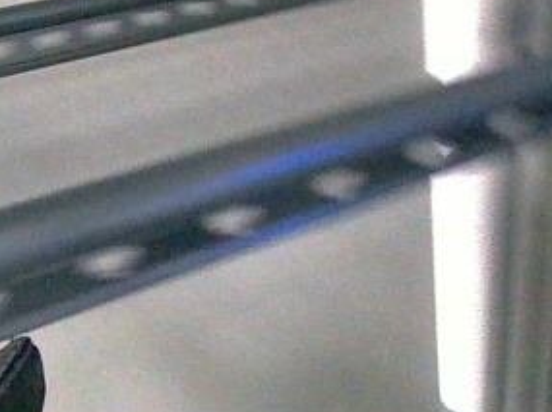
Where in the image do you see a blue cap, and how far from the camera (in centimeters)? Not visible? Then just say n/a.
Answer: n/a
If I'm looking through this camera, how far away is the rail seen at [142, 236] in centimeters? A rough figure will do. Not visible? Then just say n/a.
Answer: 32
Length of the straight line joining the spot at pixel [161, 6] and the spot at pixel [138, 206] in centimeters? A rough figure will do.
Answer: 57
